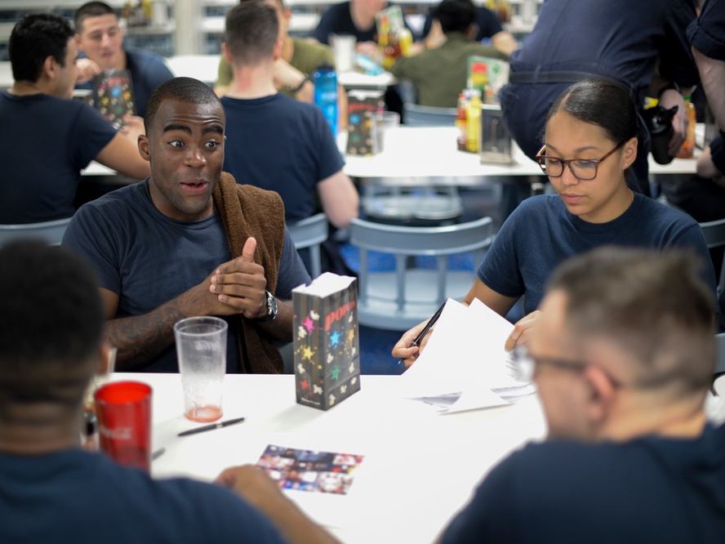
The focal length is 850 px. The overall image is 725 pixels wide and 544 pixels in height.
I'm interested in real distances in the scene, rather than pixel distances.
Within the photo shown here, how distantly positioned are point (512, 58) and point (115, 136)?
5.13ft

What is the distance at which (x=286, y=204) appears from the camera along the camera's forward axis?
3.35 metres

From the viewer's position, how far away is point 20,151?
125 inches

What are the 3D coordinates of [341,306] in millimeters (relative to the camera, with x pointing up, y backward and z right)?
(-68, -1667, -41)

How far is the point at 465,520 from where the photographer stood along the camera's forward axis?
96 centimetres

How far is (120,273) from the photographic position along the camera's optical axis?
211 cm

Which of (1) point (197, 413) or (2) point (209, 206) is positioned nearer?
(1) point (197, 413)

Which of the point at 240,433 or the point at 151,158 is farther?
the point at 151,158

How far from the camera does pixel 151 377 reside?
1.81 m

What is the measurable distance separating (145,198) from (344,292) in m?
0.75

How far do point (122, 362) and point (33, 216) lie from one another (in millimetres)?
1503

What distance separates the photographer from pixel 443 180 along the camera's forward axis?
3.66m

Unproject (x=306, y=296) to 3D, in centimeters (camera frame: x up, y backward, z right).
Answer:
(-5, -162, -11)

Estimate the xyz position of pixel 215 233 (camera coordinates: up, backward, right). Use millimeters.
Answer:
(100, -2196, -380)

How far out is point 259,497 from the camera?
123cm

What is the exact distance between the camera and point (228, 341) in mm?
2148

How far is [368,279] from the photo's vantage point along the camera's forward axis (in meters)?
3.76

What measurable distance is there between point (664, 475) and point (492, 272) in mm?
1368

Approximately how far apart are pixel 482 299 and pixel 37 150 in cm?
187

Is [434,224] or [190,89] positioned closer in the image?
[190,89]

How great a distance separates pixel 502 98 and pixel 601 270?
250 cm

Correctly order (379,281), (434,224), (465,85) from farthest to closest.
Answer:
1. (465,85)
2. (434,224)
3. (379,281)

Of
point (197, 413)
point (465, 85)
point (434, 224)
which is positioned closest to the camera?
point (197, 413)
